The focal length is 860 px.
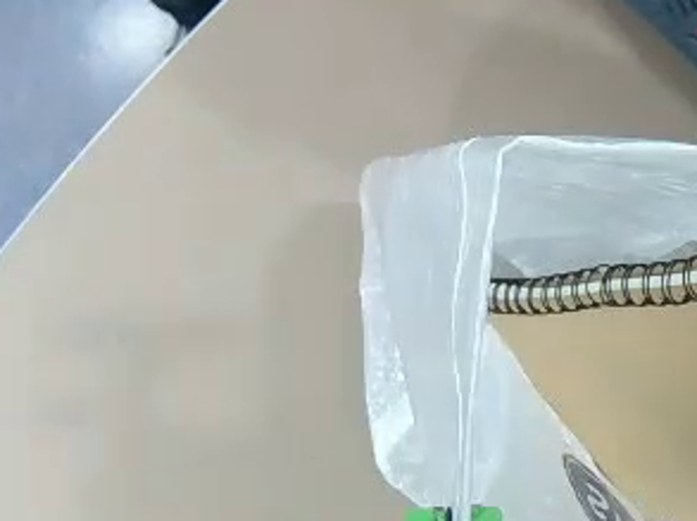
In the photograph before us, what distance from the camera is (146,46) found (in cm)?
130.6

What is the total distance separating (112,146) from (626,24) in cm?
24.8

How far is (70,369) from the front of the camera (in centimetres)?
38.6

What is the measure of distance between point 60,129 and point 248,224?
3.355 ft

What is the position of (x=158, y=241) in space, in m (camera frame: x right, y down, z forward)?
(-0.087, -0.009, 0.388)

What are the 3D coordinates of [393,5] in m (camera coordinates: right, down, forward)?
(0.019, -0.119, 0.391)

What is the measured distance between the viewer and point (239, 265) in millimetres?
388

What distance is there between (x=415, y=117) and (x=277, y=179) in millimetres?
68

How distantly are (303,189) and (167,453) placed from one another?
0.14m

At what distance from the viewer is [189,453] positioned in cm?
38.5

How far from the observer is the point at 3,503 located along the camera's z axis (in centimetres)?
38.4

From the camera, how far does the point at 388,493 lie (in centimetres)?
38.4

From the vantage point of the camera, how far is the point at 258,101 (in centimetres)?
39.0

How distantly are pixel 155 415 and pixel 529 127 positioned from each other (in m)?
0.22

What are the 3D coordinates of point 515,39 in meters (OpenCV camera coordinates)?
(0.076, -0.105, 0.391)

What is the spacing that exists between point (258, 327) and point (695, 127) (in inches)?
8.97

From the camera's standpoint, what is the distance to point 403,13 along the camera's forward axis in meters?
0.39

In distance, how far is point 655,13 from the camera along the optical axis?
1.233ft
